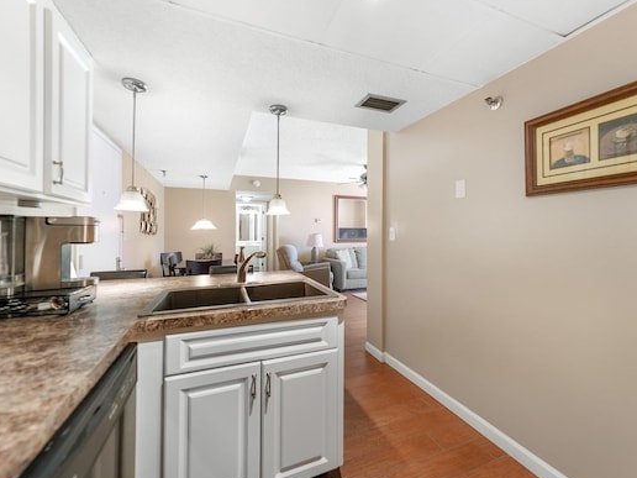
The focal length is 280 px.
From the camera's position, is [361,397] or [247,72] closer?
[247,72]

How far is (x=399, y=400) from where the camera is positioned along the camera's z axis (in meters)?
2.20

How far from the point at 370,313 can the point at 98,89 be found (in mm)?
2959

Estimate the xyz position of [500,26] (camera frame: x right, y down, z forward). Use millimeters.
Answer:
(854, -991, 1262)

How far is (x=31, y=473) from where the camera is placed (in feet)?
1.85

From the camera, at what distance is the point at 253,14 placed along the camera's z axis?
4.06 ft

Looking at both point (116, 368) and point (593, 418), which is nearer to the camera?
point (116, 368)

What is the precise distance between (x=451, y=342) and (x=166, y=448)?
184 centimetres

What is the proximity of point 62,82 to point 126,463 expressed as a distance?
1.57 metres

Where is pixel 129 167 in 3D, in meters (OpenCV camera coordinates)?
(-2.41, -0.92, 3.73)

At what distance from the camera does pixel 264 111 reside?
2.25 metres

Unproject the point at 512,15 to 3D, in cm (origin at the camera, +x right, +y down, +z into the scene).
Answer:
(87, -99, 120)

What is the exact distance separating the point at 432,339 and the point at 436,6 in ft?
7.01

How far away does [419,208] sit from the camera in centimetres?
239

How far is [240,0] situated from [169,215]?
6.09m

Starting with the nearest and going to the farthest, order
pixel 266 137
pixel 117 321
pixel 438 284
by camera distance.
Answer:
pixel 117 321 → pixel 438 284 → pixel 266 137

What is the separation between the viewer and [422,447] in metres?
1.72

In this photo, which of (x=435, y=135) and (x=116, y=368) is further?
(x=435, y=135)

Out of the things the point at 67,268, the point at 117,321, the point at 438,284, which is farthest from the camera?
the point at 438,284

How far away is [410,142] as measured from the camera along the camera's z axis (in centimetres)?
248

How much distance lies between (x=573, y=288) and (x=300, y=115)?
210 cm

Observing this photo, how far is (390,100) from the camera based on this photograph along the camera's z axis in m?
2.00

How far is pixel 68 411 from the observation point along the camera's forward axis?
70 cm
